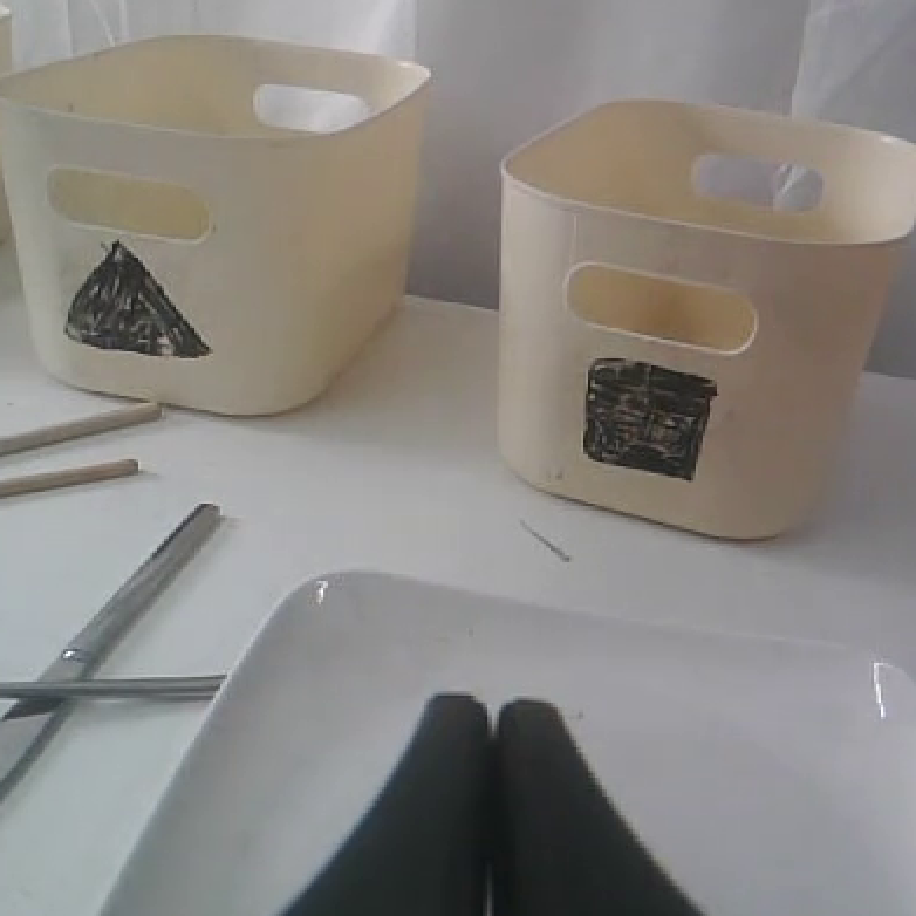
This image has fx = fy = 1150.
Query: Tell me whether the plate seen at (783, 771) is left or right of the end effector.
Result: right
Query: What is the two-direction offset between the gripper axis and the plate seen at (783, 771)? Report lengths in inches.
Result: right 3.9 / down 6.2
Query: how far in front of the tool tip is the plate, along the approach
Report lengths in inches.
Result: 8.7
